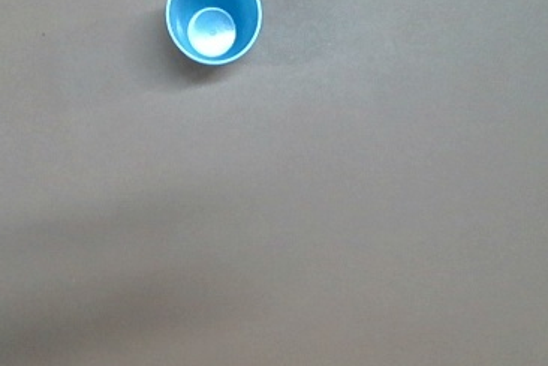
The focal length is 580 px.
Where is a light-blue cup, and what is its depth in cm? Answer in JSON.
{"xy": [213, 8], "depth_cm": 56.7}
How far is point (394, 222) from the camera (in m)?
0.617
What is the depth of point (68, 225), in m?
0.611
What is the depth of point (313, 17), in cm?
57.3
